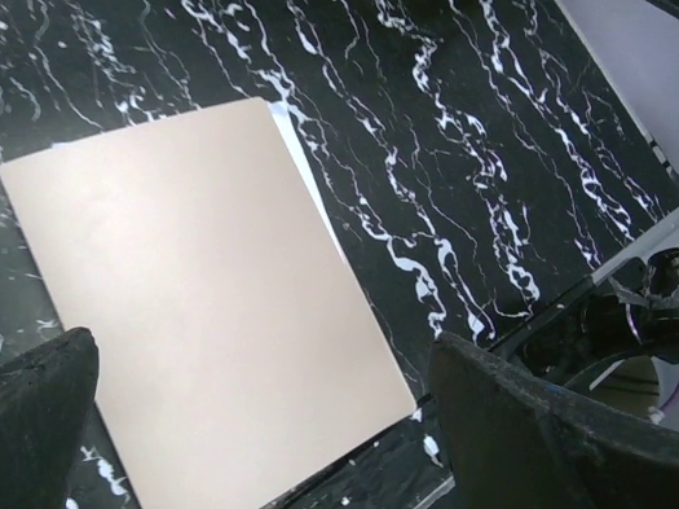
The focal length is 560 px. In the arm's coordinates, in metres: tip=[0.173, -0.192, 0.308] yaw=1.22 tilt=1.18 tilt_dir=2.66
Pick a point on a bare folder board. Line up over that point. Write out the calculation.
Bare folder board: at (190, 263)
Where the gripper would land: (145, 404)
Error right in the picture ≈ 0.028 m
Error up in the picture ≈ 0.112 m
Picture right, in the arm's axes = (cos(yaw), sin(yaw)) = (cos(1.22), sin(1.22)) = (0.344, 0.939)
Picture up, in the arm's axes = (-sin(yaw), cos(yaw)) = (-0.939, 0.344)
Move = error right × picture right + error up × picture up = 0.028 × (0.344, 0.939) + 0.112 × (-0.939, 0.344) = (-0.096, 0.065) m
Goal = tip + move = (0.173, -0.192) + (-0.096, 0.065) = (0.077, -0.127) m
Distance to move = √((-0.096)² + 0.065²) = 0.116 m
Lined up before moving (within 0.02 m)? 0.116 ≥ 0.02, so no
